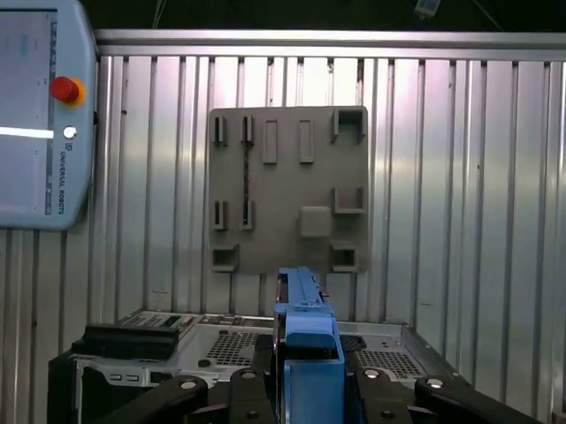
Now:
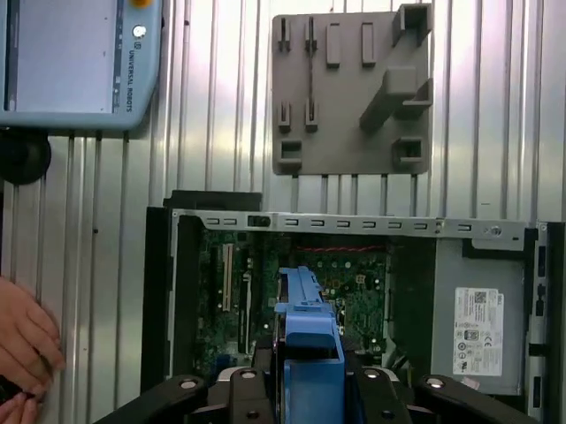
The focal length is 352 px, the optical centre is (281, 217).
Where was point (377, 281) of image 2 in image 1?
hidden
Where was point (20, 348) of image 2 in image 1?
out of view
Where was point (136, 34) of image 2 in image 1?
[67, 135]
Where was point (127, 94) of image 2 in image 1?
[59, 197]
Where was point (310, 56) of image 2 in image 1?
[245, 155]
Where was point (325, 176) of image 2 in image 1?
[264, 276]
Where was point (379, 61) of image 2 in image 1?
[317, 160]
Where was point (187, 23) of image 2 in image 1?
[124, 112]
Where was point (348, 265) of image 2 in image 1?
hidden
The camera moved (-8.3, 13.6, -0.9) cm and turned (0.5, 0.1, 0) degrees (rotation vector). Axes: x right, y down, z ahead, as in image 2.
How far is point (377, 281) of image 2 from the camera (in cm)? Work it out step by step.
Same point in image 1: hidden, so can't triangulate
Depth ≈ 45.4 cm
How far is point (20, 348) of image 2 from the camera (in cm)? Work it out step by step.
Same point in image 1: out of view, so can't triangulate
Depth ≈ 45.7 cm
